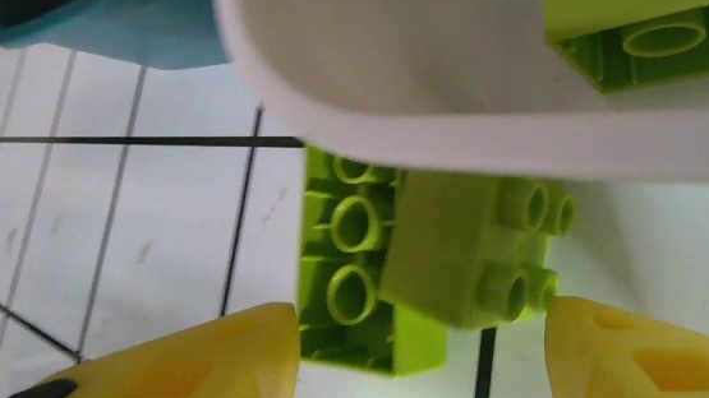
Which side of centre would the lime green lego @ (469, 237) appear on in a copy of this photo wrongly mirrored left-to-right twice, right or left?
right
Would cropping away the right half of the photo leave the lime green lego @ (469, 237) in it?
no
